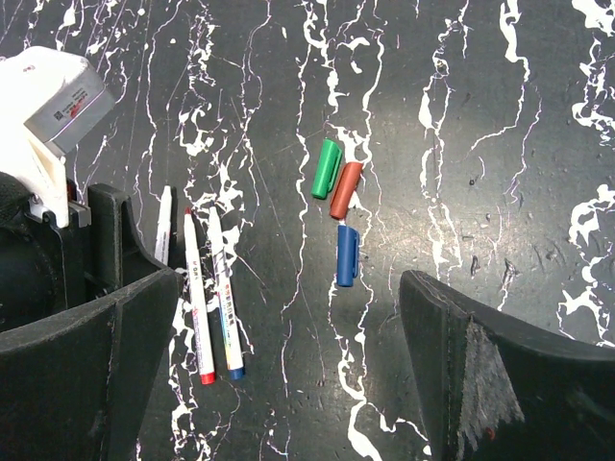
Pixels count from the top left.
The green cap at <328, 168> and the blue cap at <348, 254>: which one is closer to the gripper's fingertips? blue cap
Which lateral direction increases the gripper's distance from the red cap at <345, 189>? left
